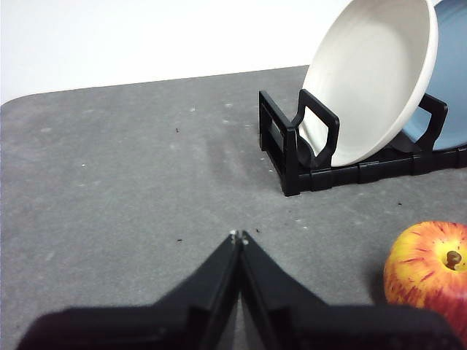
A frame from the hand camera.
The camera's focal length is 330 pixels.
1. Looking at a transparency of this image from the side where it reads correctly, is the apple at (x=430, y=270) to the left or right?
right
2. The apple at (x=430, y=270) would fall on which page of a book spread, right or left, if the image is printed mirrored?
left
